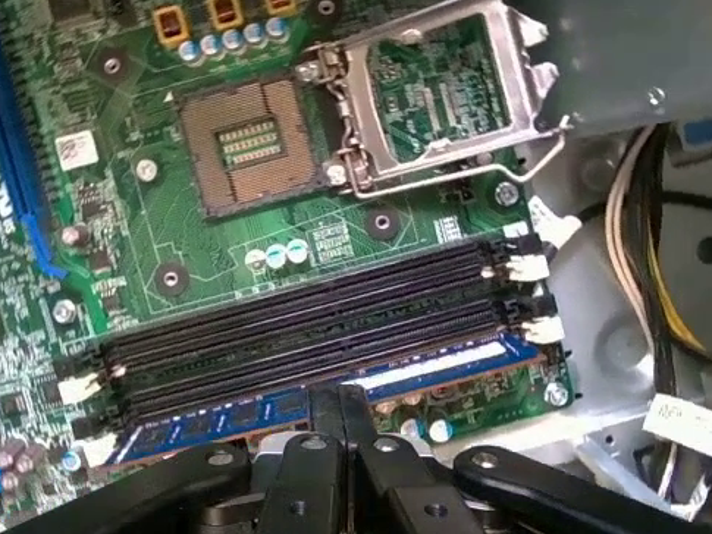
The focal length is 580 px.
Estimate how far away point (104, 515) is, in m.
0.087
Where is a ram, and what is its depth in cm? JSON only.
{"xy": [210, 424], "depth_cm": 18.0}
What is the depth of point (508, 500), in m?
0.098
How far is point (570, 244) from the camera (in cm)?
20.9
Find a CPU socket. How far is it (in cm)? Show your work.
Pixel: (250, 144)
Endpoints: (233, 85), (264, 203)
Size in the image = √((264 - 233)² + (203 - 85)²) = 122 px
Actual size ≈ 4.1 cm
Depth = focal length × actual size / size in the image = 580 × 4.1 / 122 = 19.5 cm
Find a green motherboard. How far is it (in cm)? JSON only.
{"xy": [162, 232], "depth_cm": 20.1}
